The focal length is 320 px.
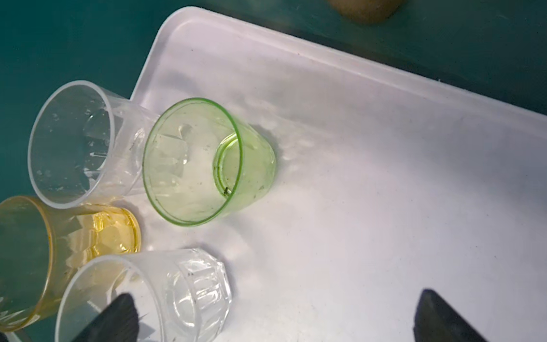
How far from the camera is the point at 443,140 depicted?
221 millimetres

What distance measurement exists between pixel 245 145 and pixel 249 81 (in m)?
0.101

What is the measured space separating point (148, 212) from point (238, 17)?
0.188 metres

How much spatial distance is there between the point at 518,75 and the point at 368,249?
146 mm

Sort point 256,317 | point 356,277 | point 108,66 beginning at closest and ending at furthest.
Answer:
point 356,277 → point 256,317 → point 108,66

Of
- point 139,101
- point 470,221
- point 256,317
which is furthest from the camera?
point 139,101

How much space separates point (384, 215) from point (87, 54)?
0.351 m

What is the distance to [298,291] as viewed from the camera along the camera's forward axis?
25.1 centimetres

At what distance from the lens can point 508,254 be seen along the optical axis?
0.676 ft

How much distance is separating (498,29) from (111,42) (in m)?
0.359

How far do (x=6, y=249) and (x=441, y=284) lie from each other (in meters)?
0.308

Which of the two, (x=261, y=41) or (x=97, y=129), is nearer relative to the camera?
(x=97, y=129)

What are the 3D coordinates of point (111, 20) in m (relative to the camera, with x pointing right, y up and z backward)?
(-0.183, 0.159, -0.347)

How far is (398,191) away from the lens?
230 mm

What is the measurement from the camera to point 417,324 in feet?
0.338

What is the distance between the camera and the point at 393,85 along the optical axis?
0.234 meters

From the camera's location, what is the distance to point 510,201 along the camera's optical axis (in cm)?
20.7

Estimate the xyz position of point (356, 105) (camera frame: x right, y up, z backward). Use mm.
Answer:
(63, 47, -243)

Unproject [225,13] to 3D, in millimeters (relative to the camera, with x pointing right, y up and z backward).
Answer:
(-46, 140, -294)

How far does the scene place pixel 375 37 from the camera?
0.243 meters

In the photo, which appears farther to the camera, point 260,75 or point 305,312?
point 260,75

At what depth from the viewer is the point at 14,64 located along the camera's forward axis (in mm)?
404

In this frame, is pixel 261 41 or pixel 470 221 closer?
pixel 470 221
